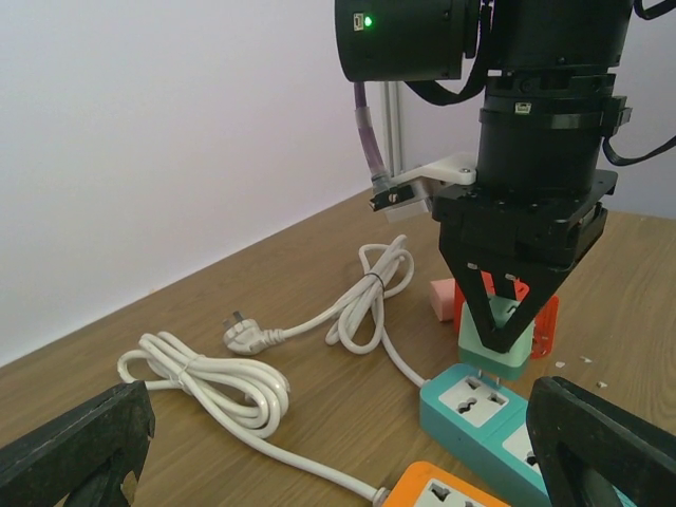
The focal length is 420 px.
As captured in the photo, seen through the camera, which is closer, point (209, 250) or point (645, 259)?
point (645, 259)

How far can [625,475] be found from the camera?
0.216 feet

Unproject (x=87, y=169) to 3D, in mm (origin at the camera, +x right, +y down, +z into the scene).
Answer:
(-275, -98, 454)

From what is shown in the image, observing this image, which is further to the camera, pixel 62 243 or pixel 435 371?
pixel 62 243

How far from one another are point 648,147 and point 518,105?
0.501 metres

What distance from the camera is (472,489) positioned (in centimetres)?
22.1

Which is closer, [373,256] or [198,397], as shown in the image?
[198,397]

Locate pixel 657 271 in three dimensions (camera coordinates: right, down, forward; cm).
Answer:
(33.7, 1.5, 43.0)

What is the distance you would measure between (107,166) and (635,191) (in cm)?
69.4

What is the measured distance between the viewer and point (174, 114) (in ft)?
1.673

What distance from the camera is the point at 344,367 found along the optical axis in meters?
0.360

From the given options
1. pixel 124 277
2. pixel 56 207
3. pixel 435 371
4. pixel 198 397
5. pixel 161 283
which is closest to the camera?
pixel 198 397

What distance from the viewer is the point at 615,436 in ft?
0.221

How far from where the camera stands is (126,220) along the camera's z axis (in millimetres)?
498

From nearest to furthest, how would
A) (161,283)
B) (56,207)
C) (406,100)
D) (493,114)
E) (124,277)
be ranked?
(493,114) < (56,207) < (124,277) < (161,283) < (406,100)

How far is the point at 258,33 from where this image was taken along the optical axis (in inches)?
22.21

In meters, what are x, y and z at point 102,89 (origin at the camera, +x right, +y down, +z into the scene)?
(-0.253, -0.183, 0.445)

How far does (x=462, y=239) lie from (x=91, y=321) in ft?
1.538

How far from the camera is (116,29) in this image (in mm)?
439

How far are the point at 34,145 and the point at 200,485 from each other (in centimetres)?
36.7

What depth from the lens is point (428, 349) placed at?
368mm

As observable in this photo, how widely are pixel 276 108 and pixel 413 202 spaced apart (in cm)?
42.9

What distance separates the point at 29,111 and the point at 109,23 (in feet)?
0.408
